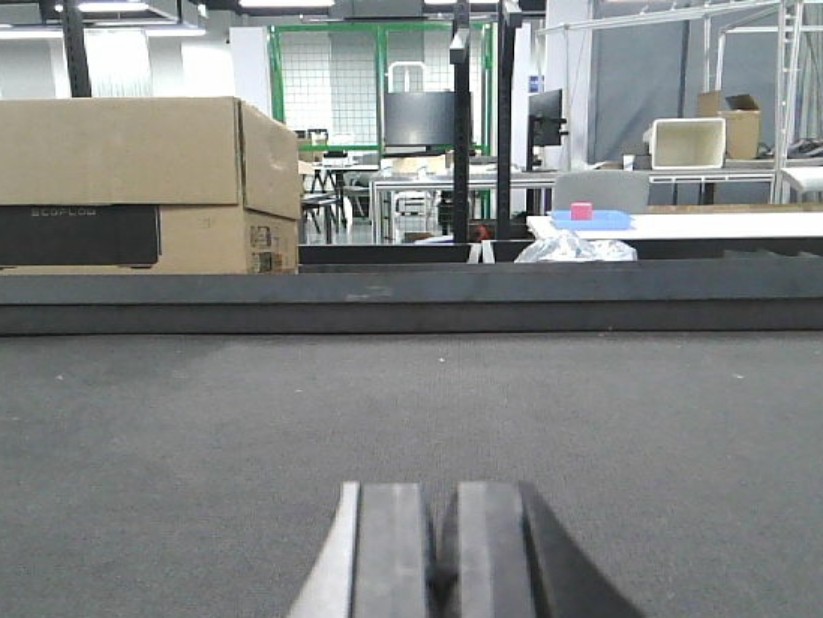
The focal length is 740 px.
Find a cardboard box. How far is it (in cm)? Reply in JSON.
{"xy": [96, 183], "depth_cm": 94.9}
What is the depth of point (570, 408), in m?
0.680
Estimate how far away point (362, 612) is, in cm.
8.5
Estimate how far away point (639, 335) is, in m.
0.924
